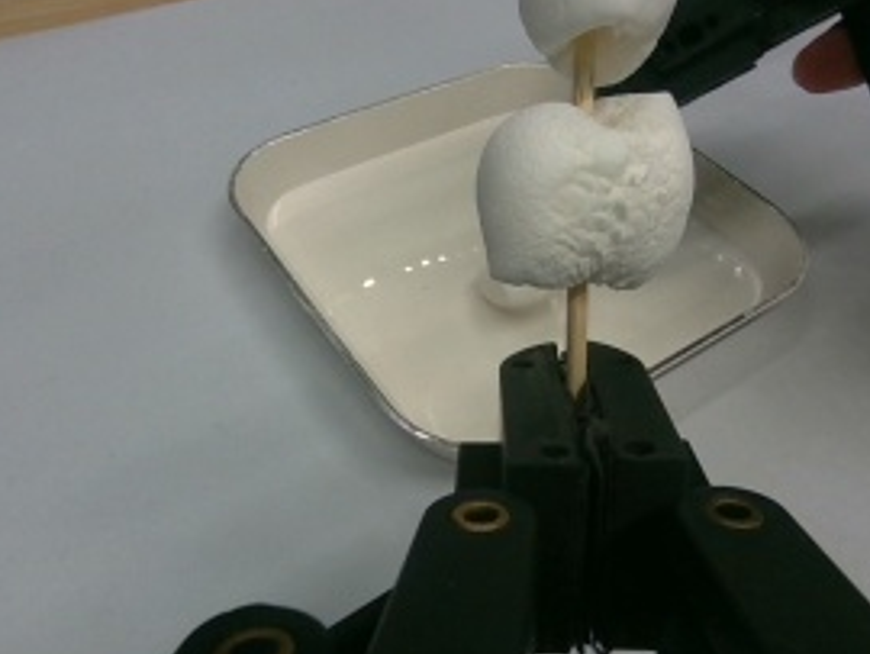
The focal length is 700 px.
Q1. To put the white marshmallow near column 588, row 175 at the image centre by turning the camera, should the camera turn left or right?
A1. Right

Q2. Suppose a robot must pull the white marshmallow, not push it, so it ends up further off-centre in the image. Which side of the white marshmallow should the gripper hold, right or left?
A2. Right

